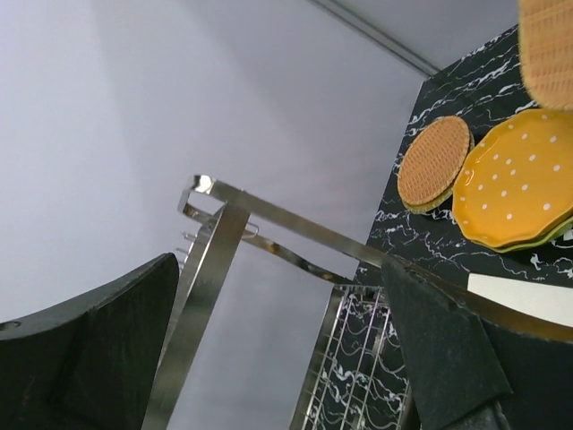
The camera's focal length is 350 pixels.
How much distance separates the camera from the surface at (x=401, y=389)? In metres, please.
about 0.537 metres
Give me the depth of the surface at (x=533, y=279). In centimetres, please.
about 41.9 centimetres
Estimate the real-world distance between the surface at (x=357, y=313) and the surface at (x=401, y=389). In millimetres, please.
about 202 millimetres
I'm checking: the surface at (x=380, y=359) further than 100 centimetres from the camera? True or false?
false
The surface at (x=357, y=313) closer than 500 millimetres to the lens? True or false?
false
